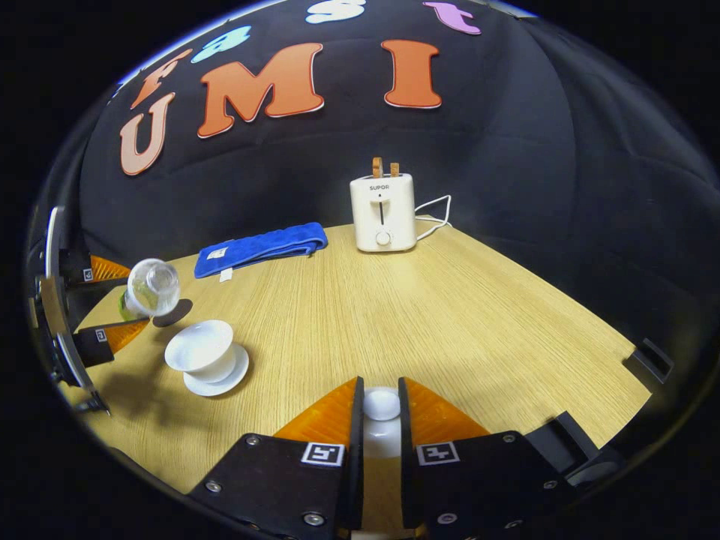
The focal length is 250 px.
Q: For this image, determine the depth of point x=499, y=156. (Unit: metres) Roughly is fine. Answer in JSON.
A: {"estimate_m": 0.64}
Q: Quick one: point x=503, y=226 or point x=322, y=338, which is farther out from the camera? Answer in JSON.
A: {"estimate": "point x=503, y=226"}
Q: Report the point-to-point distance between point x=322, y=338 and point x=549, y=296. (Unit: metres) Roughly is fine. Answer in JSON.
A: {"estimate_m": 0.34}
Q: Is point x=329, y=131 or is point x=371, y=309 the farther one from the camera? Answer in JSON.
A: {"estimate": "point x=329, y=131"}
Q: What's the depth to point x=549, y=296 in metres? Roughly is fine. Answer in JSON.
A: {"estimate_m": 0.29}
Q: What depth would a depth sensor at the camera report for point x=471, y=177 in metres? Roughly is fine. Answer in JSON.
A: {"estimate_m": 0.73}
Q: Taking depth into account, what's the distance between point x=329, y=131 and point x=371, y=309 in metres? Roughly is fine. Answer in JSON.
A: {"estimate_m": 0.58}
